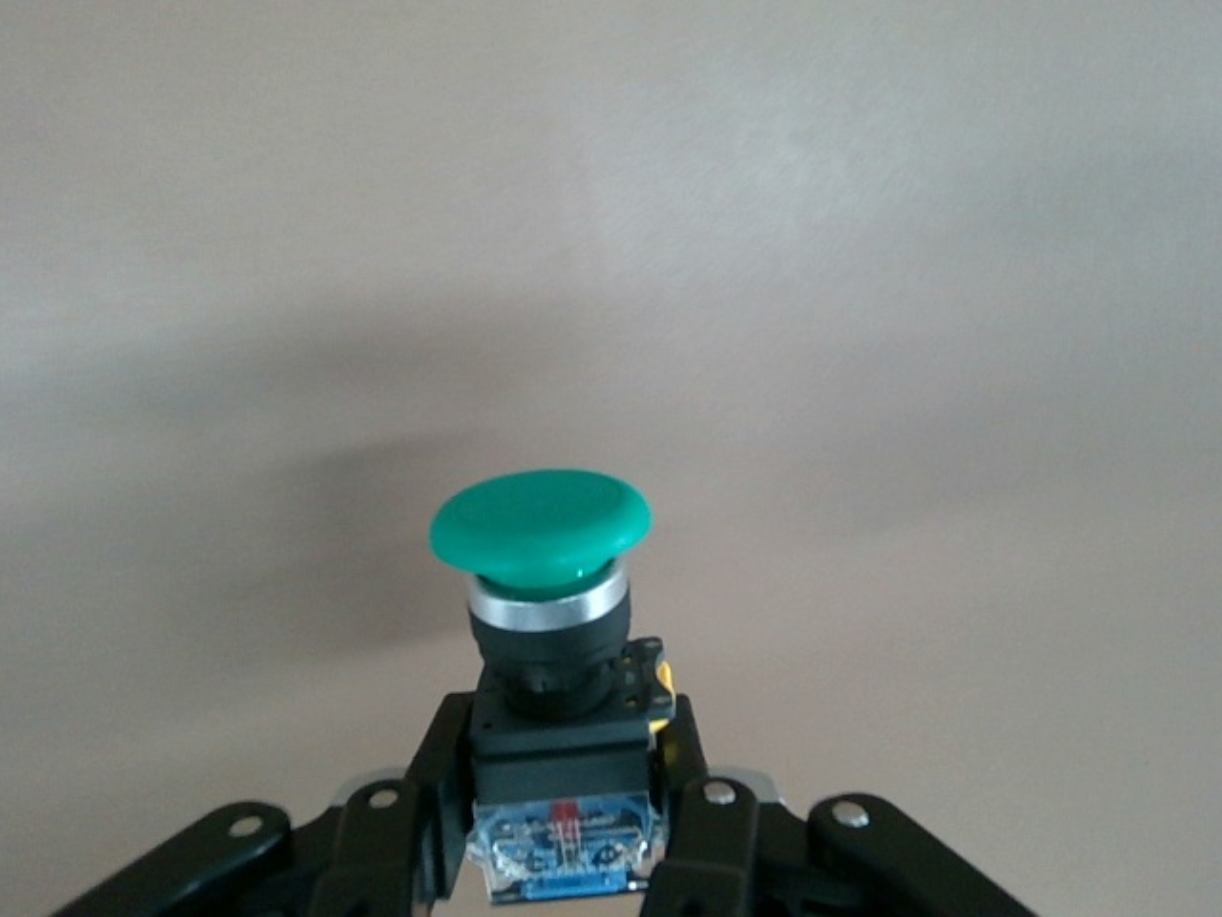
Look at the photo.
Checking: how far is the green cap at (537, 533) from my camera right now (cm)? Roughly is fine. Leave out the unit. 12
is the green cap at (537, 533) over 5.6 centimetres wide No
